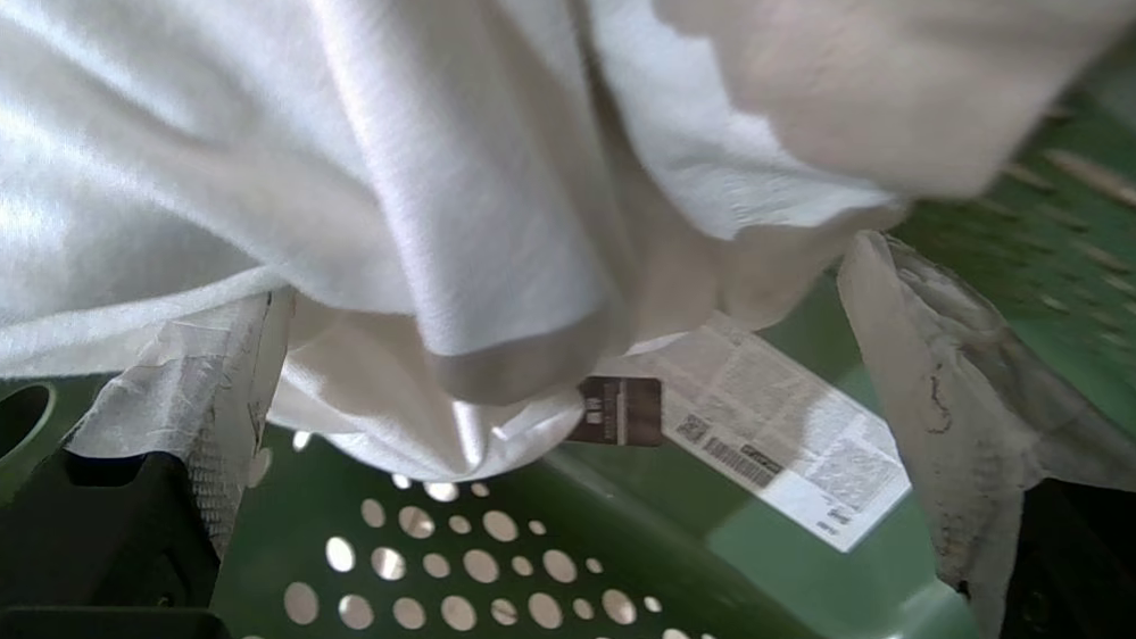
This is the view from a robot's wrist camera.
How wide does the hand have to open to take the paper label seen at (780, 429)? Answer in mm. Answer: I'd say 67 millimeters.
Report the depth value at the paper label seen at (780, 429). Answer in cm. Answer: That's 36.1 centimeters.
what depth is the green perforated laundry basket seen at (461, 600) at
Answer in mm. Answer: The depth is 314 millimeters.
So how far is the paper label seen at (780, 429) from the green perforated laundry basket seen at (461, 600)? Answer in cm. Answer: Around 17.3 centimeters.
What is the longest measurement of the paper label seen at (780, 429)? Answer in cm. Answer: Approximately 13.9 centimeters.
